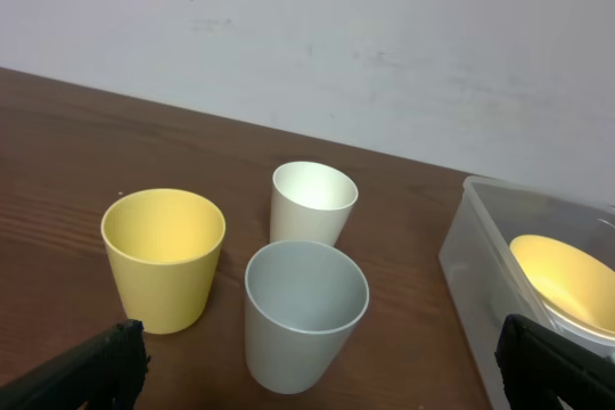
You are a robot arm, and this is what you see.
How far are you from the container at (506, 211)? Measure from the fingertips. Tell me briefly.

Looks like 346 mm.

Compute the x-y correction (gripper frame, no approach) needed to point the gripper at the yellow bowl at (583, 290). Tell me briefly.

Move the gripper 261 mm right and 158 mm down.

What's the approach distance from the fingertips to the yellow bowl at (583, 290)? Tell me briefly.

212 mm in the pointing direction.

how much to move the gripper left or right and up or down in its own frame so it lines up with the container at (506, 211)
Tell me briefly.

Go 197 mm right and 99 mm down.

